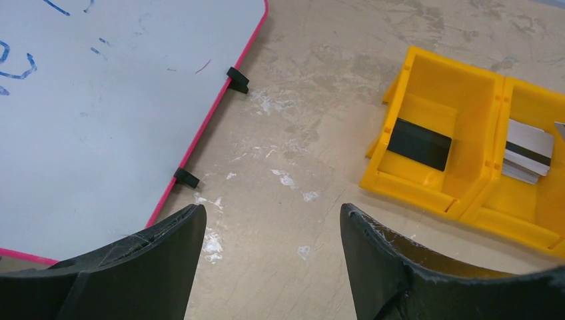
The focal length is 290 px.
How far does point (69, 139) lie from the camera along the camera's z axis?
27.4cm

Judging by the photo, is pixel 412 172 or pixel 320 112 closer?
pixel 412 172

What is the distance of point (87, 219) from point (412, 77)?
0.419m

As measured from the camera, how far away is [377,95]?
419 mm

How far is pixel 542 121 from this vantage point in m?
0.373

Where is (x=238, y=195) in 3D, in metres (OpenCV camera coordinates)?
(-0.061, 0.042, 0.366)

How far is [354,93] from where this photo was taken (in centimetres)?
41.9

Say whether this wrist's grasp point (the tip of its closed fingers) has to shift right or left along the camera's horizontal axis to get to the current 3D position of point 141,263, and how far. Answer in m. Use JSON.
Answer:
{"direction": "left", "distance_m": 0.034}

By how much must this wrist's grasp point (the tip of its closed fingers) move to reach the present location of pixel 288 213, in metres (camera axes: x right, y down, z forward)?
(0.009, 0.039, 0.212)

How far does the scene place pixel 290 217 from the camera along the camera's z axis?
35.9 centimetres

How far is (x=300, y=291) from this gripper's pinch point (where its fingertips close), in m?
0.223

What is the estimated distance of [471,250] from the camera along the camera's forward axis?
0.351 meters

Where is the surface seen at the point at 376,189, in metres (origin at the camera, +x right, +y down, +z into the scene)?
(0.107, 0.031, 0.341)

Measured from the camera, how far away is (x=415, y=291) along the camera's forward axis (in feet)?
0.213

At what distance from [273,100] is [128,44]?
189mm

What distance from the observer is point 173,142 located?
34.0 cm

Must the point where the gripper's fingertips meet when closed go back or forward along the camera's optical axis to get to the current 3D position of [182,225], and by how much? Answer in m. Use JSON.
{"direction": "back", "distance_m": 0.035}

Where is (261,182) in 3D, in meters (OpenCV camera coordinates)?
(-0.033, 0.025, 0.372)

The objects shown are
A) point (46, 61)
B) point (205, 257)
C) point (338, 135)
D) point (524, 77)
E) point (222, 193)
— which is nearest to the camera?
point (46, 61)

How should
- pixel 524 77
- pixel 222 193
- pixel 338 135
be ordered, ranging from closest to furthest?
pixel 222 193
pixel 338 135
pixel 524 77

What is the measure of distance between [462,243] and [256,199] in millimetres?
264

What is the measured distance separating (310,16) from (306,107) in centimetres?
16.9

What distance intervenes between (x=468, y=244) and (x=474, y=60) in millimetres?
285

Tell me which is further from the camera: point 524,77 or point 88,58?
point 524,77

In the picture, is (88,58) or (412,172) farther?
(412,172)

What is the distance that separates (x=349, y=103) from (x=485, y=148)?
17.8 centimetres

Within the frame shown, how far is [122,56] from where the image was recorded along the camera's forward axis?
299mm
